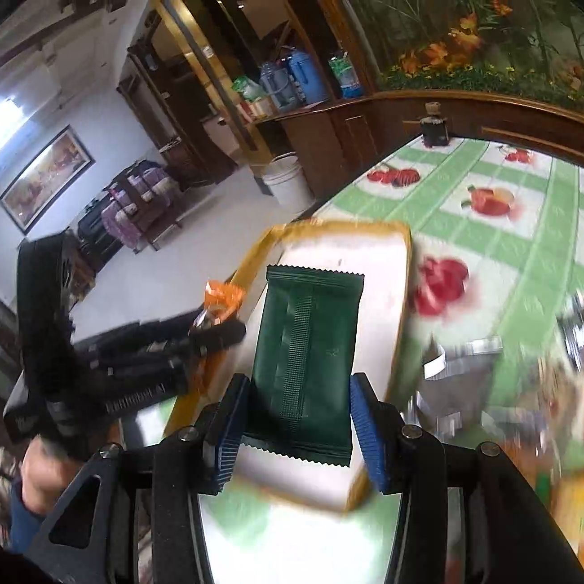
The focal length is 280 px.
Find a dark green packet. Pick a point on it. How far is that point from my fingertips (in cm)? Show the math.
Where the fingertips would meet: pixel (299, 386), depth ≈ 12.9 cm
Dark green packet: pixel (298, 400), depth ≈ 11.1 cm
Forward = object depth - fingertip depth = 11.1 - 12.9 = -1.8 cm
Right of the fingertips ≈ 0.0 cm
Down from the fingertips ≈ 0.1 cm
Distance = sqrt(forward^2 + right^2 + down^2) = sqrt((-1.8)^2 + 0.0^2 + 0.1^2) = 1.8 cm
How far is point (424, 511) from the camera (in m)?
0.046
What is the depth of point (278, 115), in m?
1.399
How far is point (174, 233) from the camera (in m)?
2.824
